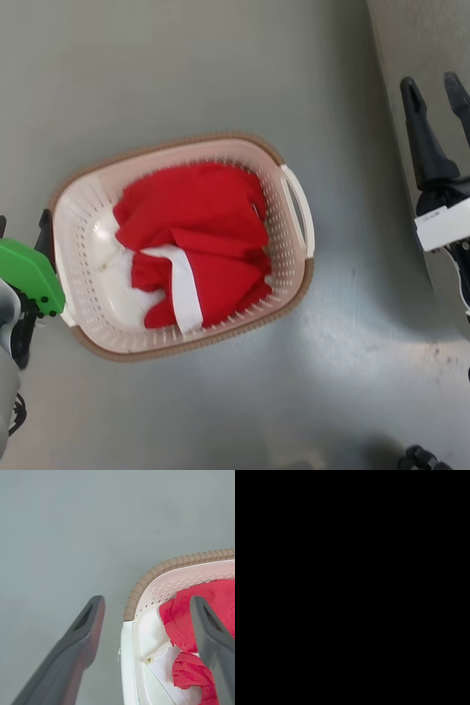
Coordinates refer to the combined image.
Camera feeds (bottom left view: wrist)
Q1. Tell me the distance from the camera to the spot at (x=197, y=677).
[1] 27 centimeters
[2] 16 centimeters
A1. 1

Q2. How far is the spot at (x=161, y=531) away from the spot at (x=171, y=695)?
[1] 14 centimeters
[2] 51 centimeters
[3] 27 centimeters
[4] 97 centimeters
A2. 3

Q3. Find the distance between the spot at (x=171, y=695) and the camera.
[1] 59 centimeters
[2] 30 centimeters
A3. 2

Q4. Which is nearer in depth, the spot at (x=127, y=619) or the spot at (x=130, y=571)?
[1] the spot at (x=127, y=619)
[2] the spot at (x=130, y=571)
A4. 1

